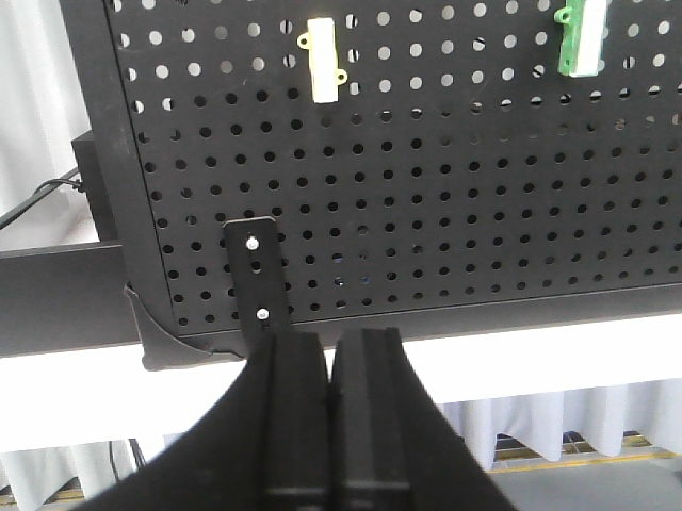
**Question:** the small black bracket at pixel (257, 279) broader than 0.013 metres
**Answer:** Yes.

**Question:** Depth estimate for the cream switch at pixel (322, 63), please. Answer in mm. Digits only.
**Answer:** 254

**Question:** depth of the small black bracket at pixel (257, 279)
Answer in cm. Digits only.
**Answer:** 30.7

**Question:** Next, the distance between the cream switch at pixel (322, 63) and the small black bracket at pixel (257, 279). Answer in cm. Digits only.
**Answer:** 12.7

